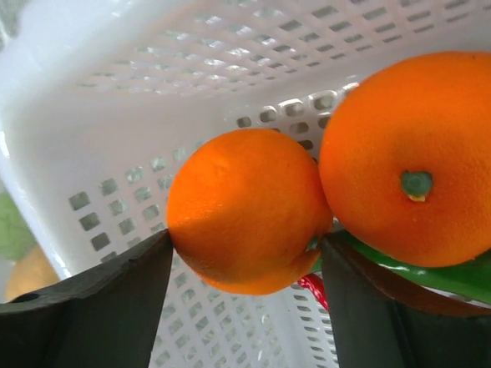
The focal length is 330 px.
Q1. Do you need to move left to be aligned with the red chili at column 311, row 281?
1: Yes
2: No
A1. 2

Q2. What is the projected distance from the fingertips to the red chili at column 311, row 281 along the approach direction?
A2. 0.9 cm

